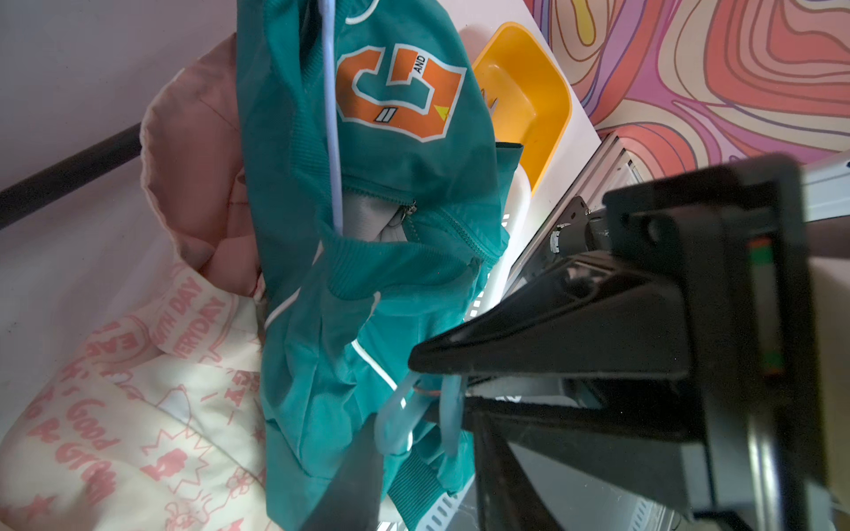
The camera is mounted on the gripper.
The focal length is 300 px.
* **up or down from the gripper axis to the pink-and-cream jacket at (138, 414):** down
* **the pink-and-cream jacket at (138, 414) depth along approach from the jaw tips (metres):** 0.035
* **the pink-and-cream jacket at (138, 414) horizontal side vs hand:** left
